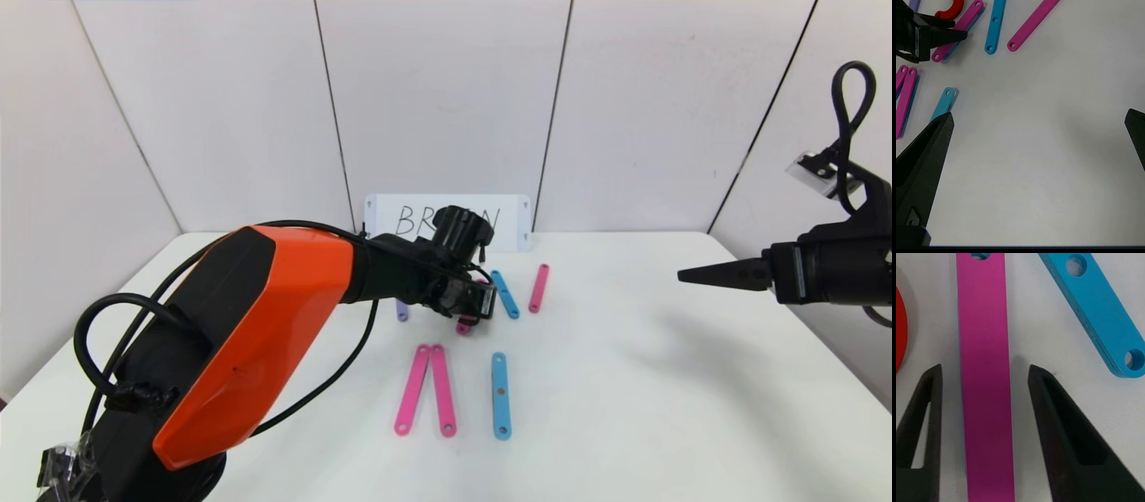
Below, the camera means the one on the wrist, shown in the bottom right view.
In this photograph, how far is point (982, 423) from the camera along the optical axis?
119 mm

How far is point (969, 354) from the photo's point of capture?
11.8 centimetres

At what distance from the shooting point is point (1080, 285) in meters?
0.138

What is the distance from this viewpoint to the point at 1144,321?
15.6cm

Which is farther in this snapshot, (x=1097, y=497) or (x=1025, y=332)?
(x=1025, y=332)

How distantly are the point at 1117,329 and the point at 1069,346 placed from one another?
0.072 ft

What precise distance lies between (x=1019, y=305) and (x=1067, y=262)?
0.029 m

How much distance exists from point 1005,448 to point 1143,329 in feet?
0.294

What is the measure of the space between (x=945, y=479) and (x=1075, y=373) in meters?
0.076

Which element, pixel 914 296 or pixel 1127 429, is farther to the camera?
pixel 1127 429

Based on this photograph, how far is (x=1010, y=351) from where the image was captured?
0.134 meters

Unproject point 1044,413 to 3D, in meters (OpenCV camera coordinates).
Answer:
(0.008, 0.013, 0.105)

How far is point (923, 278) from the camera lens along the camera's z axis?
123 mm

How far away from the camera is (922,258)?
0.123 m

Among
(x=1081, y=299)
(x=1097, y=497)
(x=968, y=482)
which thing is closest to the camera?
(x=1097, y=497)

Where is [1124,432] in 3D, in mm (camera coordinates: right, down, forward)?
(48, 26, 151)

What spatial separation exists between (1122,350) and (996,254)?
7.1 cm

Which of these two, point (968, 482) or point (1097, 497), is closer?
point (1097, 497)

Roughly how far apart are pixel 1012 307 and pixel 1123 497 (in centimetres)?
9.0

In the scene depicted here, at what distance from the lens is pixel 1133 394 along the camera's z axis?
0.502ft

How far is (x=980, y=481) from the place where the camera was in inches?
4.69

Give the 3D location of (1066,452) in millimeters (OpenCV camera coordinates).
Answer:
(12, 21, 85)

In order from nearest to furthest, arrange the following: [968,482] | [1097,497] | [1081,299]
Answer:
1. [1097,497]
2. [968,482]
3. [1081,299]
